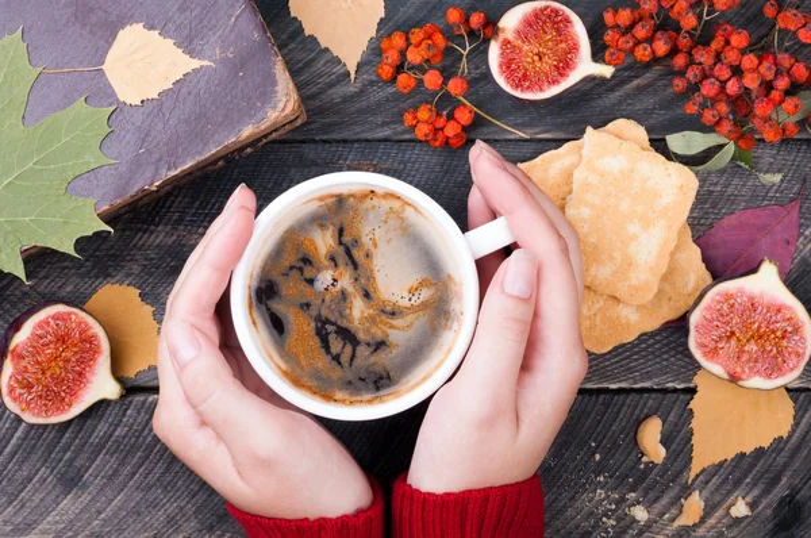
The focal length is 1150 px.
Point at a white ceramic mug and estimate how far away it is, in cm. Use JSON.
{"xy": [280, 223], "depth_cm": 45.9}
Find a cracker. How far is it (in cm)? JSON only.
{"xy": [627, 215], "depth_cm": 50.6}
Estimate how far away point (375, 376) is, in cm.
47.0
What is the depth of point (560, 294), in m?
0.449
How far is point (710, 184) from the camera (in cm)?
52.5
